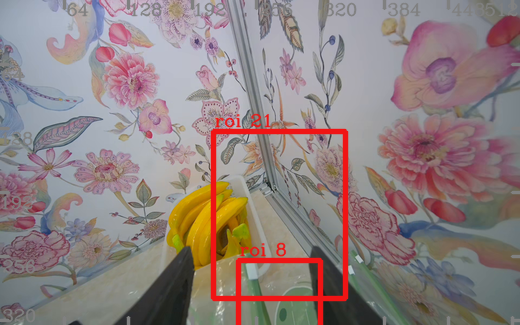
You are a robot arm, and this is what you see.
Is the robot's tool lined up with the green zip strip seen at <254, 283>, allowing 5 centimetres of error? Nope.
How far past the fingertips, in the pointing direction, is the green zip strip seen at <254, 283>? 5.9 centimetres.
